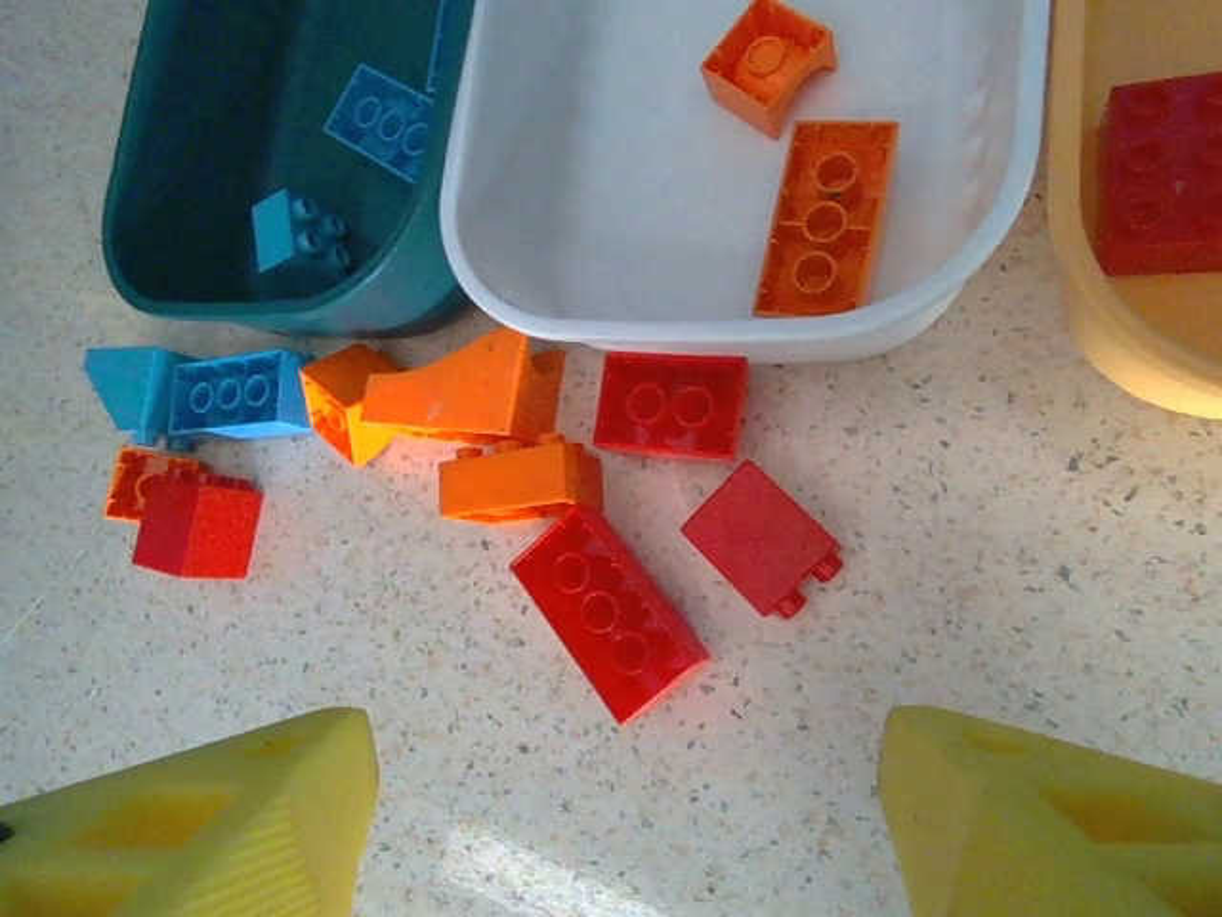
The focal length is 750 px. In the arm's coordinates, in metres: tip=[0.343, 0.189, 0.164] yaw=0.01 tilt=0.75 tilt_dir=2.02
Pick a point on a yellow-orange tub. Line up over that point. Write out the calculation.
Yellow-orange tub: at (1146, 363)
Where the gripper would land: (801, 669)
Offset right in the picture ≈ 0.084 m
Offset up in the picture ≈ 0.067 m
Picture right, in the arm's axes = (cos(yaw), sin(yaw)) = (cos(0.01), sin(0.01)) = (1.000, 0.010)
Picture up, in the arm's axes = (-sin(yaw), cos(yaw)) = (-0.010, 1.000)
Move = offset right × picture right + offset up × picture up = 0.084 × (1.000, 0.010) + 0.067 × (-0.010, 1.000) = (0.083, 0.068) m
Goal = tip + move = (0.343, 0.189) + (0.083, 0.068) = (0.426, 0.257) m
Distance to move = √(0.083² + 0.068²) = 0.107 m
Lined up already (within 0.02 m)? 0.107 ≥ 0.02, so no
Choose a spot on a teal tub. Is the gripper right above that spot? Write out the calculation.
Teal tub: at (230, 153)
Where the gripper would land: (801, 669)
Offset right in the picture ≈ -0.235 m
Offset up in the picture ≈ 0.220 m
Picture right, in the arm's axes = (cos(yaw), sin(yaw)) = (cos(0.01), sin(0.01)) = (1.000, 0.010)
Picture up, in the arm's axes = (-sin(yaw), cos(yaw)) = (-0.010, 1.000)
Move = offset right × picture right + offset up × picture up = -0.235 × (1.000, 0.010) + 0.220 × (-0.010, 1.000) = (-0.237, 0.218) m
Goal = tip + move = (0.343, 0.189) + (-0.237, 0.218) = (0.106, 0.407) m
Distance to move = √((-0.237)² + 0.218²) = 0.322 m
Lined up (within 0.02 m)? 0.322 ≥ 0.02, so no
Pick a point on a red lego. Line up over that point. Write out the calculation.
Red lego: at (608, 612)
Where the gripper would land: (801, 669)
Offset right in the picture ≈ -0.056 m
Offset up in the picture ≈ 0.018 m
Picture right, in the arm's axes = (cos(yaw), sin(yaw)) = (cos(0.01), sin(0.01)) = (1.000, 0.010)
Picture up, in the arm's axes = (-sin(yaw), cos(yaw)) = (-0.010, 1.000)
Move = offset right × picture right + offset up × picture up = -0.056 × (1.000, 0.010) + 0.018 × (-0.010, 1.000) = (-0.056, 0.017) m
Goal = tip + move = (0.343, 0.189) + (-0.056, 0.017) = (0.287, 0.206) m
Distance to move = √((-0.056)² + 0.017²) = 0.059 m
Lined up already (within 0.02 m)? 0.059 ≥ 0.02, so no
